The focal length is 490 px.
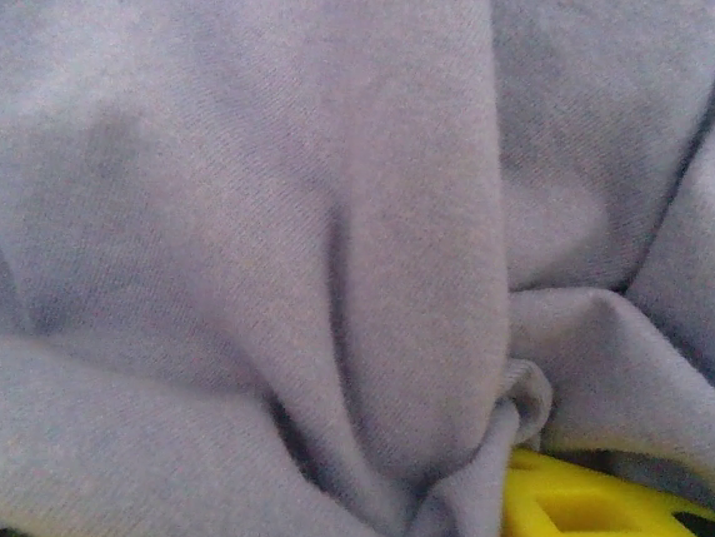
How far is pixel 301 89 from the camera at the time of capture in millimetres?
66

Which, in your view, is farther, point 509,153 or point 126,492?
point 509,153

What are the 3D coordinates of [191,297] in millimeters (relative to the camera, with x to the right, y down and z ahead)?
(-22, 4, 66)

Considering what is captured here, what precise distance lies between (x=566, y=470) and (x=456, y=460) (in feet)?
0.066

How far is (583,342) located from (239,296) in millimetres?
52

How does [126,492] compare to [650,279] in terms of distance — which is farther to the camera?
[650,279]

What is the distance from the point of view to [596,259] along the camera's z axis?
0.256 feet

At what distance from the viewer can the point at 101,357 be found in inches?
2.62

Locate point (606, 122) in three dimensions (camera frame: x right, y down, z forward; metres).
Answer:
(0.035, -0.021, 0.070)

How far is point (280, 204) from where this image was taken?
0.212 ft

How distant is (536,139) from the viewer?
0.072 meters

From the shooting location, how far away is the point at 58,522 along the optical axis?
0.047m

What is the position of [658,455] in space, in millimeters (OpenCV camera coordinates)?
(41, 26, 66)

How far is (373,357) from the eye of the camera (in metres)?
0.066

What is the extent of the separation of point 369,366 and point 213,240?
0.087 ft

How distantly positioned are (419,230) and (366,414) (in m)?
0.026

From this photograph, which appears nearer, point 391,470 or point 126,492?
point 126,492

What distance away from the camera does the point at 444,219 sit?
0.061 meters

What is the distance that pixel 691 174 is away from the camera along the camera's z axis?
2.79 inches
